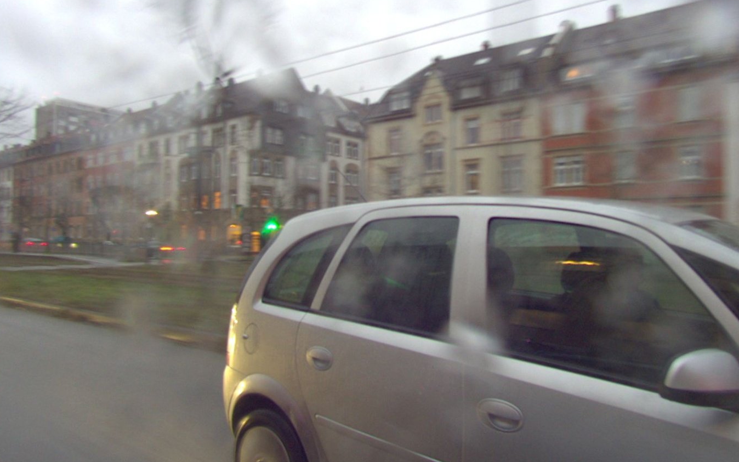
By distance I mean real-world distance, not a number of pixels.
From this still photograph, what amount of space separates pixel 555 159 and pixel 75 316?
111 feet

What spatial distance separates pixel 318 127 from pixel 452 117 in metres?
26.8

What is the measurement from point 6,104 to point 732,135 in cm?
3527

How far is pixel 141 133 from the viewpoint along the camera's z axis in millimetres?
75186

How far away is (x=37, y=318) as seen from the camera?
32.8 ft

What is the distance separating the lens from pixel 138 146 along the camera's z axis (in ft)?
245

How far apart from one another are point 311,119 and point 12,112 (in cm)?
4814

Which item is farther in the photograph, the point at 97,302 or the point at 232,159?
the point at 232,159

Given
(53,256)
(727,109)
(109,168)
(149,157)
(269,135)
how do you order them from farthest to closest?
(109,168) → (149,157) → (269,135) → (53,256) → (727,109)

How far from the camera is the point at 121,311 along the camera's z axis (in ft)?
31.5

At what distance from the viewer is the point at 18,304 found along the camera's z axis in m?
11.3

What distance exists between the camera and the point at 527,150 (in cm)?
3906

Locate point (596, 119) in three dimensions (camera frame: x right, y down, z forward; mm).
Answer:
(15079, -7203, 35959)

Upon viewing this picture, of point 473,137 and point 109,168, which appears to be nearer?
point 473,137

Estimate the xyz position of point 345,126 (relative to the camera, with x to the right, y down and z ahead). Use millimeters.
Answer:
(-3017, -13233, 70740)

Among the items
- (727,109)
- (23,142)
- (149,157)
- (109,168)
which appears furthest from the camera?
(109,168)

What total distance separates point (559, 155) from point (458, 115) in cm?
897

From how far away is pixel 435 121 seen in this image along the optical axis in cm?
4418

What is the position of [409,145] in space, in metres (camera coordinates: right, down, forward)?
(3.40, -6.97, 45.66)

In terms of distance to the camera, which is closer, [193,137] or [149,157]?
[193,137]

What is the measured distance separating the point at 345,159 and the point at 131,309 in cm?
6104

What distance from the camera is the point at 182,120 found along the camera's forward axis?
6863 centimetres

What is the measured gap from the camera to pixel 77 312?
975cm
